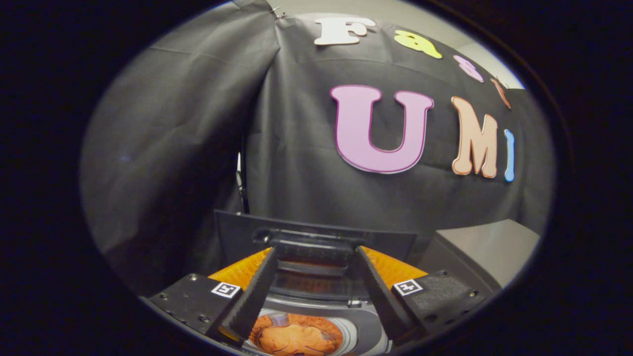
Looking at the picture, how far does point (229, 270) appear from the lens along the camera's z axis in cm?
8.9

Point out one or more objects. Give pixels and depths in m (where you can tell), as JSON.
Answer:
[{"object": "drum", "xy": [353, 336]}, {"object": "raised washing machine lid", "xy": [316, 235], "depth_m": 0.229}]

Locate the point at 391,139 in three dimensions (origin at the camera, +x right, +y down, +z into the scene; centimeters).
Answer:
(20.7, -15.2, 42.4)

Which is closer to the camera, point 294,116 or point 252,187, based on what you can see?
point 252,187

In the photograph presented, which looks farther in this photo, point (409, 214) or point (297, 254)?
point (409, 214)

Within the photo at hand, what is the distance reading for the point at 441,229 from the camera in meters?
0.457

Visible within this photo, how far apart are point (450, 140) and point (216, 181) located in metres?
0.692

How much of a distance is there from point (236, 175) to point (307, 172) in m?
0.219

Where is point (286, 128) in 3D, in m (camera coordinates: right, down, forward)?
(-0.106, -0.199, 0.469)

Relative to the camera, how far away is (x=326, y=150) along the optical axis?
0.480 metres

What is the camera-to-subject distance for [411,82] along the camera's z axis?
34.6 centimetres

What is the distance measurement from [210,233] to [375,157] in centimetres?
53.0

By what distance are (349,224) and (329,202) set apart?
10.8cm

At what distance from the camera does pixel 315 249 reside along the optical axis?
8.18 inches

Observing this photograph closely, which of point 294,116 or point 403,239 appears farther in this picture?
point 294,116

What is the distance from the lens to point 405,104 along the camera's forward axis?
1.219 feet

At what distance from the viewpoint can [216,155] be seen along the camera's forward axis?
1.031 feet

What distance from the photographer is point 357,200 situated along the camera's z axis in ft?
1.636
